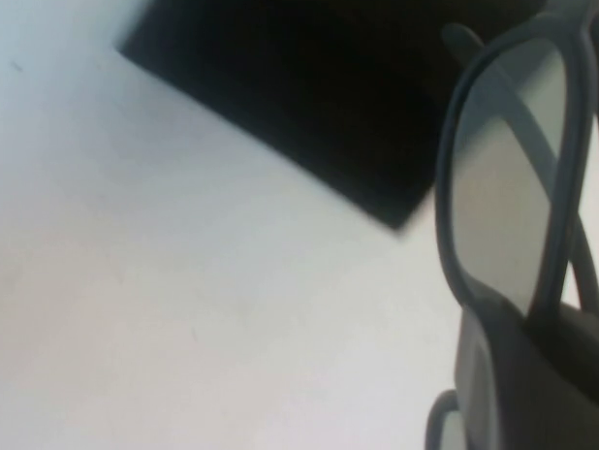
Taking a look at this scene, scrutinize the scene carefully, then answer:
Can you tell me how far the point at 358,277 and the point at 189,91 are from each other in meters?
0.130

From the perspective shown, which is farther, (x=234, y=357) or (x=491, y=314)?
(x=234, y=357)

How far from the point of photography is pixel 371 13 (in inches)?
9.98

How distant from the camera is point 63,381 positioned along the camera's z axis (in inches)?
13.20

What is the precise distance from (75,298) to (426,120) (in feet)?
0.703

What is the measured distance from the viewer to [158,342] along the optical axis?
32.2 centimetres

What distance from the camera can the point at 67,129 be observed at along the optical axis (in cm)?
31.9

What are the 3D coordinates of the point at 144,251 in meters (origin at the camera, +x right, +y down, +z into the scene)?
(-0.085, 0.015, 0.319)

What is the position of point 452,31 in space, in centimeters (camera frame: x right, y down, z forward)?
(6.4, -8.1, 24.9)

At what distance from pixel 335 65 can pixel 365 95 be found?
1.9 centimetres

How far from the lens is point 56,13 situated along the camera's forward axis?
313 mm

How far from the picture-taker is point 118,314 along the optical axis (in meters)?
0.324

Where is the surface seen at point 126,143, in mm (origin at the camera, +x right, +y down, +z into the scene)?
(-93, -44, 314)

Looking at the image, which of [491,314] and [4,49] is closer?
[491,314]

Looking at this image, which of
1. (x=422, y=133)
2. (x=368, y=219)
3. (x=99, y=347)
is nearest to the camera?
(x=422, y=133)

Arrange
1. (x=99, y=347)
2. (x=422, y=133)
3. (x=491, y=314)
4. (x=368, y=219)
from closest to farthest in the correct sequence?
1. (x=491, y=314)
2. (x=422, y=133)
3. (x=368, y=219)
4. (x=99, y=347)

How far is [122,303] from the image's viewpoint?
0.323 metres

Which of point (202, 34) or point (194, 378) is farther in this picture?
point (194, 378)

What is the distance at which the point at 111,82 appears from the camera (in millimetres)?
312

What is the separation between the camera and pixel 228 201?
30.7cm

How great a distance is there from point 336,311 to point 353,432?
2.54 inches

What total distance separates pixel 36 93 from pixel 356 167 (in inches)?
7.27

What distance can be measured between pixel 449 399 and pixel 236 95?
182 mm
